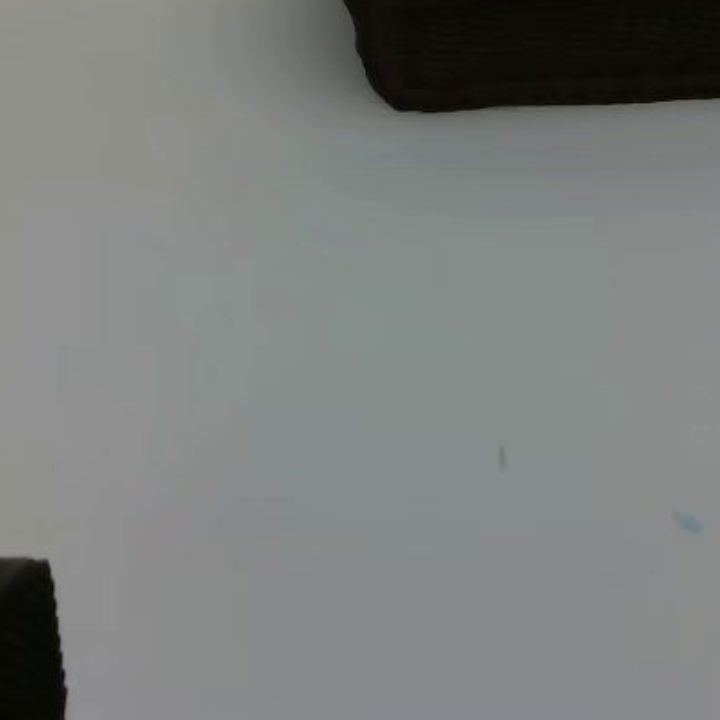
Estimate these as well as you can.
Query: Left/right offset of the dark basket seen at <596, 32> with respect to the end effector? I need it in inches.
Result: Close to 3.9 in right.
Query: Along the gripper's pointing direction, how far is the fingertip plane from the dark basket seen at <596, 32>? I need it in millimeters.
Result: 402 mm along the approach axis.
